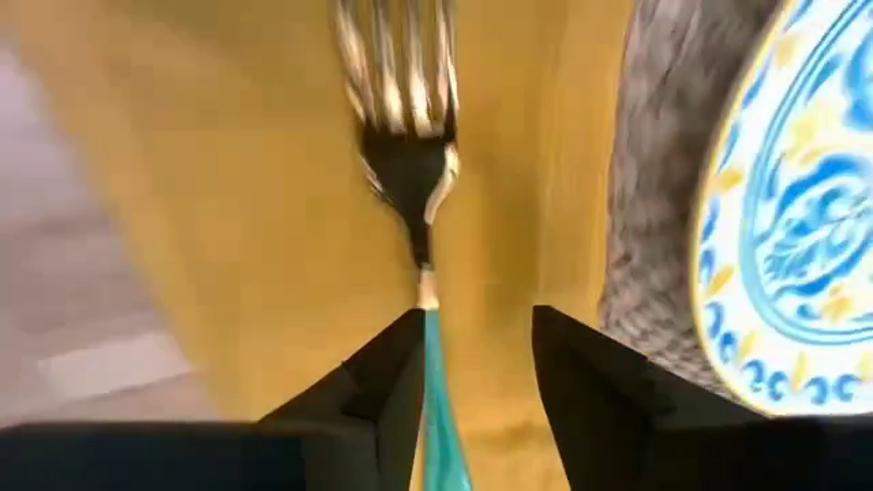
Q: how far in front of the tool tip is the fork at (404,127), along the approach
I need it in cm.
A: 2.0 centimeters
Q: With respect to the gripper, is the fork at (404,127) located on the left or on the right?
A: left
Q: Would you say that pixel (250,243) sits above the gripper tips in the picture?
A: yes
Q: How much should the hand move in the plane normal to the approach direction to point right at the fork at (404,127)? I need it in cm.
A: 1.9 centimeters left and 4.6 centimeters up
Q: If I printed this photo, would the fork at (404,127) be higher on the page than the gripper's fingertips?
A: yes
